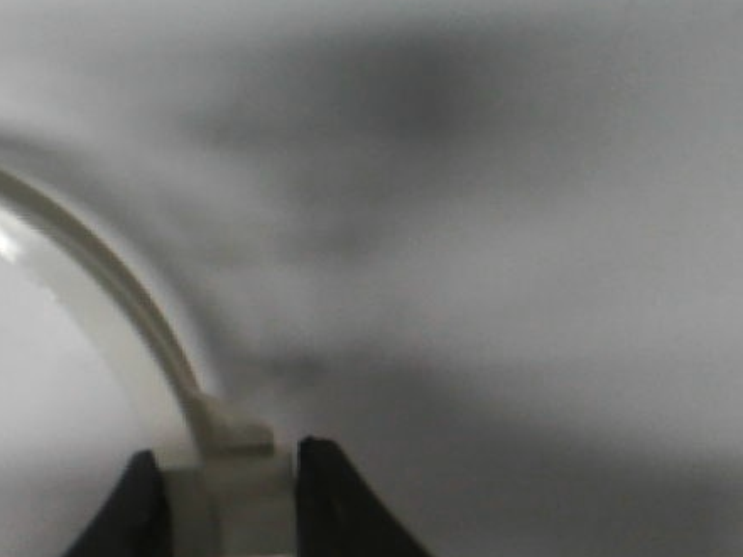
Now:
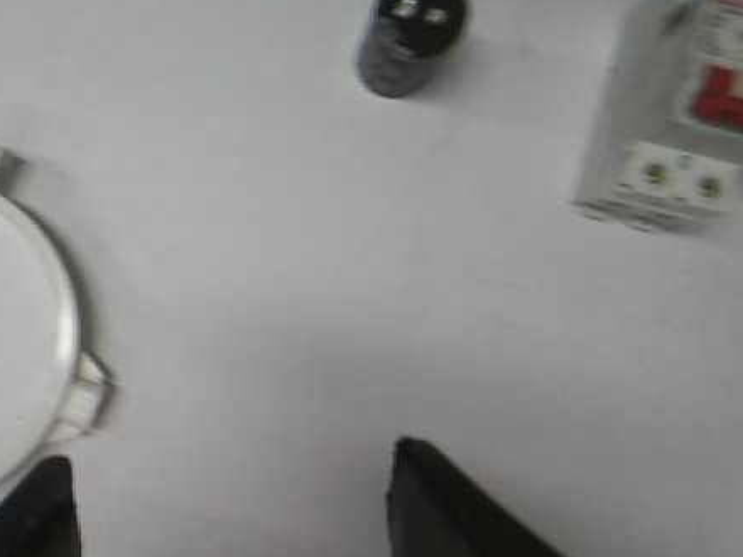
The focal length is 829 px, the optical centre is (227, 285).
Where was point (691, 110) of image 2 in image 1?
out of view
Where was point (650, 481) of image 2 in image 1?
out of view
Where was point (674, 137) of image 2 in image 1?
out of view
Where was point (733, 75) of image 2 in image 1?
out of view
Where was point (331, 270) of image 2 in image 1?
[618, 20]
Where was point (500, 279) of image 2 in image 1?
out of view
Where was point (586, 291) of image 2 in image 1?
out of view
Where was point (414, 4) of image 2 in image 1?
out of view
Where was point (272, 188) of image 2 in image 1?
out of view
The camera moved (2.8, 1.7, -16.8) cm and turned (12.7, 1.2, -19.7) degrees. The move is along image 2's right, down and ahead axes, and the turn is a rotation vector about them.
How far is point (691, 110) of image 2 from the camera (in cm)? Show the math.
Match in image 1: out of view, so can't triangulate
Depth ≈ 24.5 cm
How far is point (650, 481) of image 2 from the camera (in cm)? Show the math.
Match in image 1: out of view, so can't triangulate
Depth ≈ 30.5 cm
